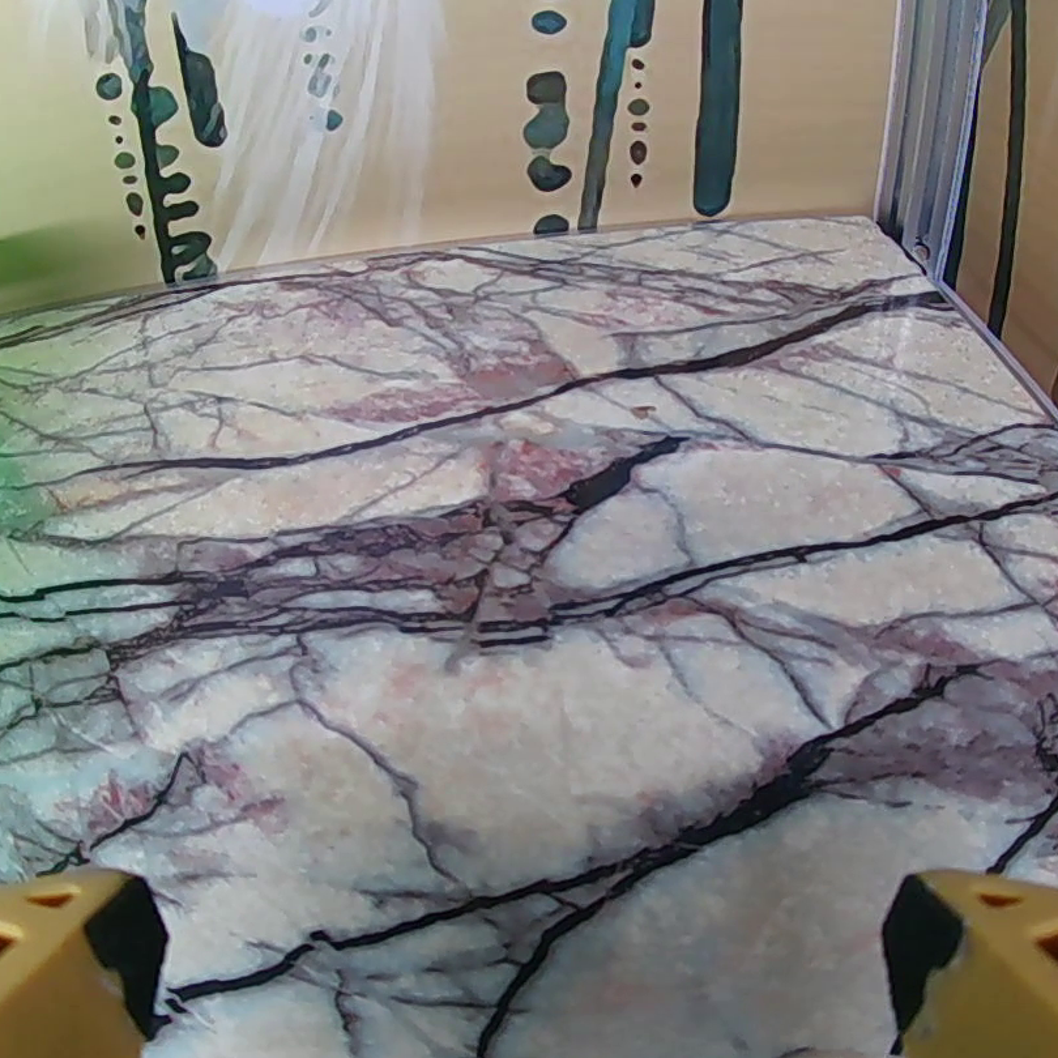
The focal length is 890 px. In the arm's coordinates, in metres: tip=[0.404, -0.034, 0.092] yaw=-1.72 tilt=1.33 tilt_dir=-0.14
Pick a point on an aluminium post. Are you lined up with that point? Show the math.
Aluminium post: at (933, 21)
Going straight down, the gripper lands at: (559, 1017)
Error right in the picture ≈ 0.208 m
Error up in the picture ≈ 0.396 m
Picture right, in the arm's axes = (cos(yaw), sin(yaw)) = (cos(-1.72), sin(-1.72)) = (-0.149, -0.989)
Picture up, in the arm's axes = (-sin(yaw), cos(yaw)) = (0.989, -0.149)
Move = error right * picture right + error up * picture up = 0.208 * (-0.149, -0.989) + 0.396 * (0.989, -0.149) = (0.361, -0.265) m
New position = tip + move = (0.404, -0.034) + (0.361, -0.265) = (0.765, -0.299) m
Distance to move = sqrt(0.361^2 + (-0.265)^2) = 0.448 m
Lined up (within 0.02 m)? 0.448 >= 0.02, so no
